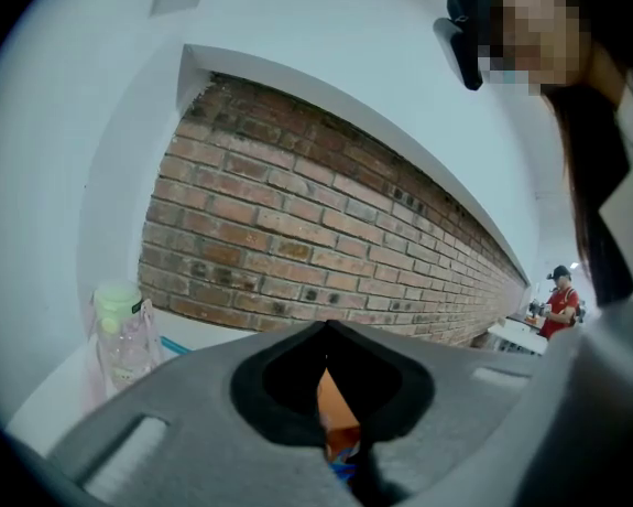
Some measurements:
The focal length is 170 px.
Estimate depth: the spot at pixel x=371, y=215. Somewhere near 0.527 m.
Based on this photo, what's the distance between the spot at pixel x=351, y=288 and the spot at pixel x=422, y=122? My estimate is 0.586 m.
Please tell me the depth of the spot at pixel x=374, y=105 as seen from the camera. Looks like 0.312 m.
